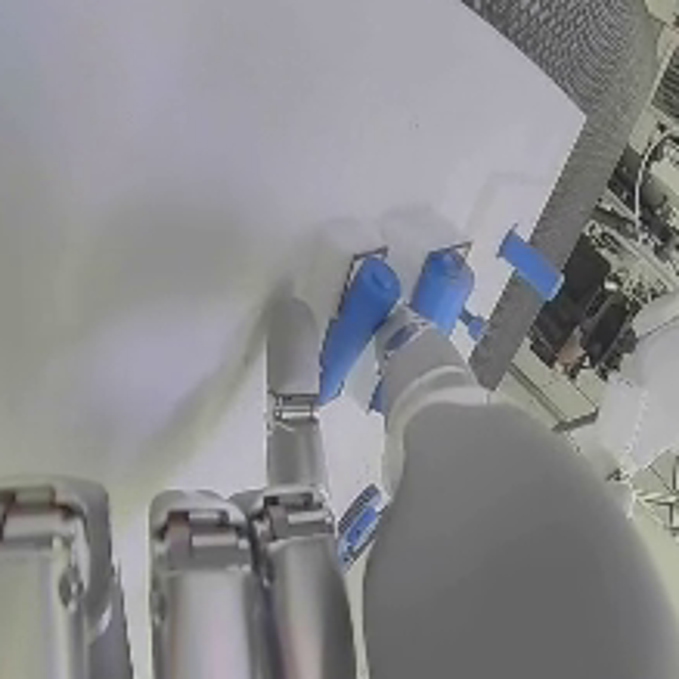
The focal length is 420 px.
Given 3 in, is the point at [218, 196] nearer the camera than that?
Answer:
No.
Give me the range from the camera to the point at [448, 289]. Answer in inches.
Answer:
About 6.2 in.
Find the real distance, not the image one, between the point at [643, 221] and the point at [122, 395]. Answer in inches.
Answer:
About 33.9 in.
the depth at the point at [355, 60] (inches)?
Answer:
About 4.1 in.
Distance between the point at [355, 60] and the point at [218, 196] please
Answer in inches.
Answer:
About 1.8 in.
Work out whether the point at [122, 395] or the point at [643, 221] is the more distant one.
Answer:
The point at [643, 221].
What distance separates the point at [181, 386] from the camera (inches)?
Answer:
About 4.5 in.
